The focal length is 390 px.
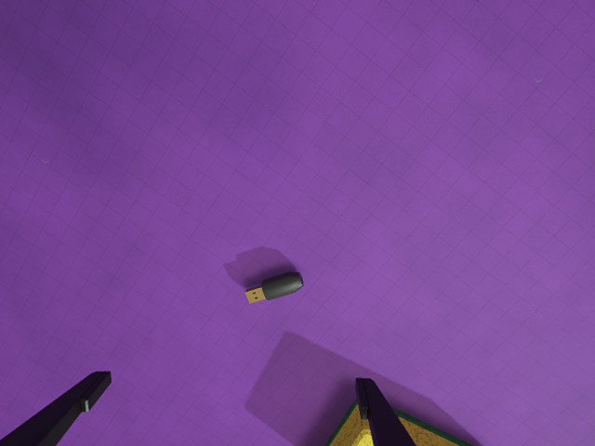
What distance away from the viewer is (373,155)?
226 mm

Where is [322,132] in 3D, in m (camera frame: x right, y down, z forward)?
(0.014, -0.052, 0.225)

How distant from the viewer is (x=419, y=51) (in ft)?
0.685

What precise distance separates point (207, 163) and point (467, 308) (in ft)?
0.604

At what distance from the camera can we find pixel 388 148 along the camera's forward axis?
224mm

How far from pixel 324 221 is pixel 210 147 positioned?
0.081 meters

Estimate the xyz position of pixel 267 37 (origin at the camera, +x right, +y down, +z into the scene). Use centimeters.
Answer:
(-1.6, -10.0, 21.4)

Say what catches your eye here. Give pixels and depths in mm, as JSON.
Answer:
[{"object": "plug", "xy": [275, 287], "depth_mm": 240}]

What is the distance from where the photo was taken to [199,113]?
0.748ft

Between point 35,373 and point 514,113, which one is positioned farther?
point 35,373

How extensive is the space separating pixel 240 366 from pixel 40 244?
0.505 ft

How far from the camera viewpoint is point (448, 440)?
0.265m

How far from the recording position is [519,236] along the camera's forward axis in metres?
0.231

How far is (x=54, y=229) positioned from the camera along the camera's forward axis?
10.08 inches

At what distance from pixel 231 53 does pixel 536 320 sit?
244mm

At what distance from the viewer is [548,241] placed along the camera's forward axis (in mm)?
231

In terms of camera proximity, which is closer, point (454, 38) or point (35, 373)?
point (454, 38)
